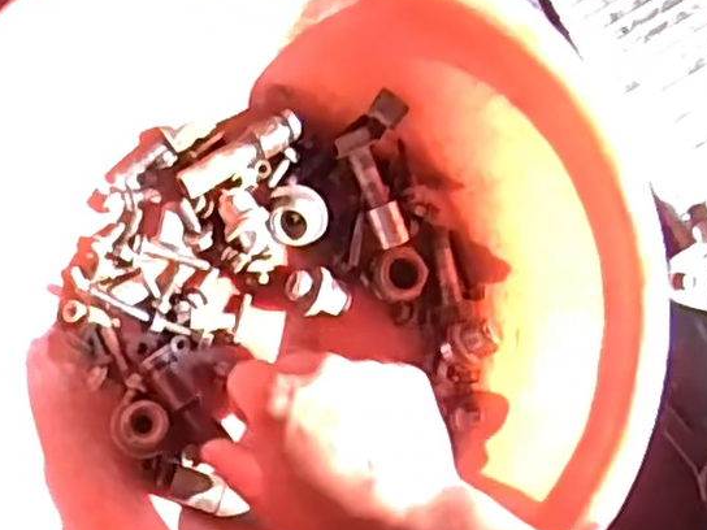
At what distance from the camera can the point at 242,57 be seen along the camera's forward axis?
0.474 m

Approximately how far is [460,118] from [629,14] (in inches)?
4.83

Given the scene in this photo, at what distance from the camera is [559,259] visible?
0.484 m

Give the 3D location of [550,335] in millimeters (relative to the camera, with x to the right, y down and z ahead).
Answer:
(114, 42, 489)

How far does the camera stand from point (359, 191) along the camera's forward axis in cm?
50.0

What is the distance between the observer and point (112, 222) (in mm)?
478

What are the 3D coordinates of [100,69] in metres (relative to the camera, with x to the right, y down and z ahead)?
(-0.129, -0.099, 0.427)

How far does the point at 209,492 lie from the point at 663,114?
1.145ft

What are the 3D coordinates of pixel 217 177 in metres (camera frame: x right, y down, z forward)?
(-0.079, -0.050, 0.484)

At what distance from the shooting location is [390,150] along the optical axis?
516 millimetres

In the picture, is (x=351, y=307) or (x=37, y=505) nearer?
(x=37, y=505)

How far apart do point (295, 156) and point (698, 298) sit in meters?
0.247

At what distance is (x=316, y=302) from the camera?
1.592ft

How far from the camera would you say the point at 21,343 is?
0.440 m

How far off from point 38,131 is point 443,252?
243 mm

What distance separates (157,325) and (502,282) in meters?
0.211

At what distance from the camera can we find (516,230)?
50.6cm

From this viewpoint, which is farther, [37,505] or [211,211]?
[211,211]

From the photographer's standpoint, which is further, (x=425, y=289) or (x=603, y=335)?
(x=425, y=289)

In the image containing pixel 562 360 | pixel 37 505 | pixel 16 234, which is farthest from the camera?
pixel 562 360

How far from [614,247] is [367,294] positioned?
0.475 feet

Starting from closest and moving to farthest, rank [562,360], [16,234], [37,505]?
[37,505] < [16,234] < [562,360]

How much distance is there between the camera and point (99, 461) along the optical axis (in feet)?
1.514
